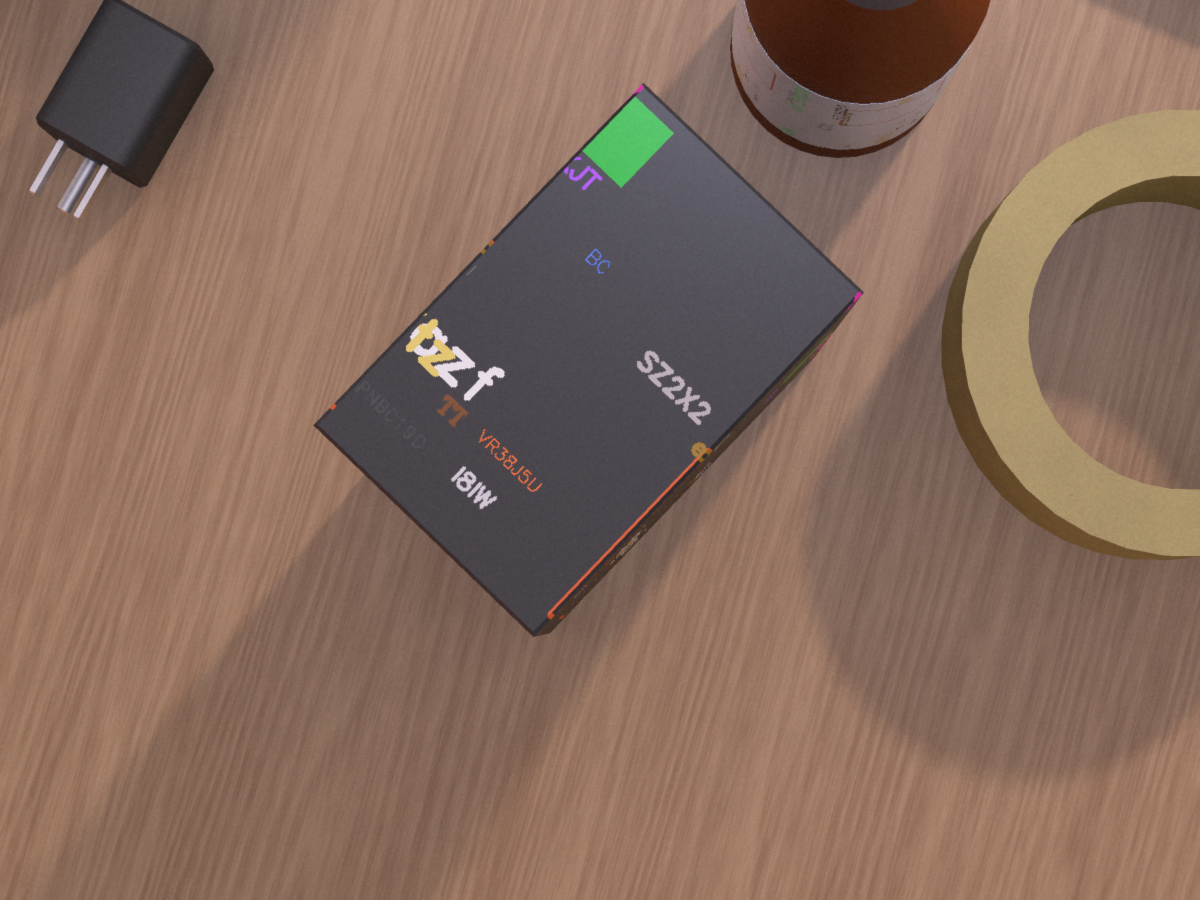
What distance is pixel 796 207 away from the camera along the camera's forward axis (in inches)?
31.88

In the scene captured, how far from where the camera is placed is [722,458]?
807mm

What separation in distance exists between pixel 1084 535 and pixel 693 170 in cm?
17.2

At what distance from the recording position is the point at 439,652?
804mm

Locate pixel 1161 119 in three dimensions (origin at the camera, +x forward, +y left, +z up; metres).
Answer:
(0.762, -0.136, 0.080)

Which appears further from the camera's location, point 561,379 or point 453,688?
point 453,688

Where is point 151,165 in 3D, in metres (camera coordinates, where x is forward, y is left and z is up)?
(0.798, 0.113, 0.072)

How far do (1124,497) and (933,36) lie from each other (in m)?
0.129

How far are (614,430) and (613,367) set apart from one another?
0.042 feet

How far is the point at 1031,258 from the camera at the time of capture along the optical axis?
761mm

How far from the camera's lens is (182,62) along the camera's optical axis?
77.9 centimetres

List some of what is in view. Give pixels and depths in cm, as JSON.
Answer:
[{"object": "charger", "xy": [120, 102], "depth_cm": 77.8}]

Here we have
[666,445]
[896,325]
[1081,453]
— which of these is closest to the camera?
[666,445]

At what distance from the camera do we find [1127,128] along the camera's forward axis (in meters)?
0.762

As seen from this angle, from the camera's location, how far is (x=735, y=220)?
25.51 inches

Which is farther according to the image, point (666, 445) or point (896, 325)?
point (896, 325)

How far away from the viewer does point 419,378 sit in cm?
64.7

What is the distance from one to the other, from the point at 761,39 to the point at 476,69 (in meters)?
0.115
